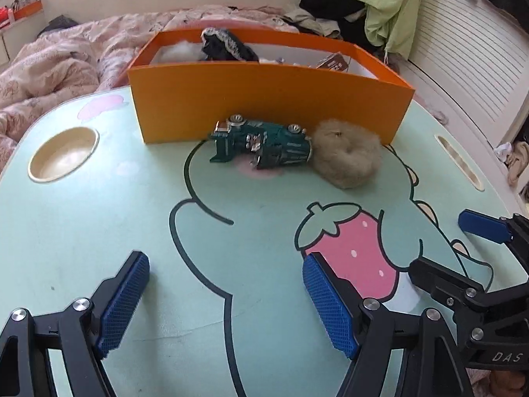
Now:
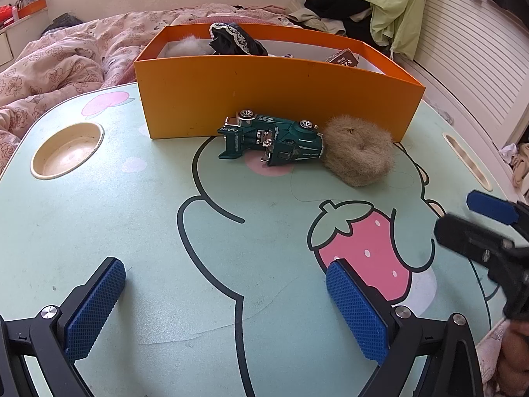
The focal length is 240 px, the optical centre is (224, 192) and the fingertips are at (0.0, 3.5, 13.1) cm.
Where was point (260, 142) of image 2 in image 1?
[250, 147]
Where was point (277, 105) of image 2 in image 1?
[267, 109]
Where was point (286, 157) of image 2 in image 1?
[274, 160]
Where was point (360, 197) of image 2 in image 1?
[348, 199]
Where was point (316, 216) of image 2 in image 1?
[303, 218]
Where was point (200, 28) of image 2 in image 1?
[192, 33]
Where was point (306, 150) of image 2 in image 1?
[294, 154]
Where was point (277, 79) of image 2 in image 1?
[267, 85]
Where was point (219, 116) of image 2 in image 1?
[209, 121]
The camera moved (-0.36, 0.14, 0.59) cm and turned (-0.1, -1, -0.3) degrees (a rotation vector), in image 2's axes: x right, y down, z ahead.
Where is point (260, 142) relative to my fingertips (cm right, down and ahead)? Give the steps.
Same point in image 1: (250, 147)
Lens distortion: small
Without the rotation = (250, 147) rotated by (0.1, 1, 0.3) degrees = (254, 147)
Shift in x = 254 - 260 = -6 px, too small to triangulate
Depth by eye ~ 15.9 cm
Right of the camera = (x - centre x) * depth / focal length = (260 - 224) * 15.9 / 240 = 2.4 cm
Down from the camera = (y - centre y) * depth / focal length = (142 - 192) * 15.9 / 240 = -3.3 cm
From the fingertips = (right, down, depth) - fingertips = (2.4, -3.3, 15.9) - (0.0, 3.5, 13.1) = (2.4, -6.8, 2.8) cm
Would the fingertips close on that exact spot? no
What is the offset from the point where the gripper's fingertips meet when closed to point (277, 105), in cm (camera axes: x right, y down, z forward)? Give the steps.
Same point in image 1: (267, 109)
Lens distortion: small
Without the rotation = (267, 109) rotated by (0.1, 1, 0.3) degrees = (272, 108)
Shift in x = 272 - 277 = -5 px, too small to triangulate
Depth by eye ~ 16.0 cm
Right of the camera ~ 3.8 cm
Down from the camera ~ -6.2 cm
From the fingertips = (right, down, depth) - fingertips = (3.8, -6.2, 16.0) - (0.0, 3.5, 13.1) = (3.8, -9.7, 2.9) cm
Would the fingertips close on that exact spot? no
